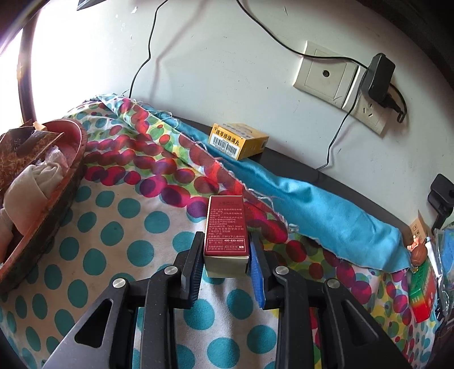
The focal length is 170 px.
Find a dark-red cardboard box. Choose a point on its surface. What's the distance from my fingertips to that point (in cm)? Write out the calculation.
Where the fingertips would meet: pixel (227, 240), depth ≈ 12.9 cm
Dark-red cardboard box: pixel (226, 227), depth ≈ 12.0 cm
Ahead = object depth - fingertip depth = 12.0 - 12.9 = -0.9 cm
Right of the fingertips ≈ -0.1 cm
Down from the fingertips ≈ -1.2 cm
Distance = √(ahead² + right² + down²) = √((-0.9)² + (-0.1)² + (-1.2)²) = 1.5 cm
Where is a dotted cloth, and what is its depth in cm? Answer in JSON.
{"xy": [113, 227], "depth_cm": 13.4}
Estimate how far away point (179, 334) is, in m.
0.087
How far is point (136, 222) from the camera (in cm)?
14.3
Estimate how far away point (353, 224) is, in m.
0.166
